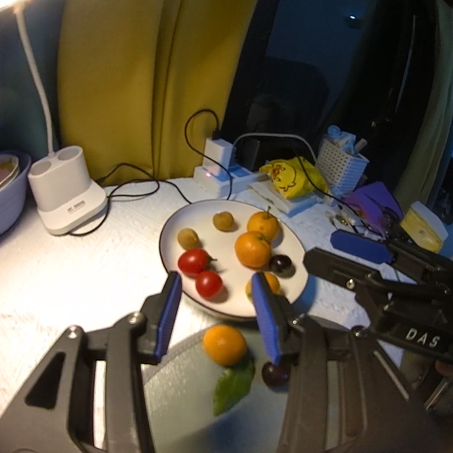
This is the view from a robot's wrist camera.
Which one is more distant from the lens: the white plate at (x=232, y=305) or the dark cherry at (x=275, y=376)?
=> The white plate sits farther back.
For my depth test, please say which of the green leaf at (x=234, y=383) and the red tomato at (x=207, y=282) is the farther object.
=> The red tomato is further.
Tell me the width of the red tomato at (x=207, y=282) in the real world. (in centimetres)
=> 2.6 cm, roughly.
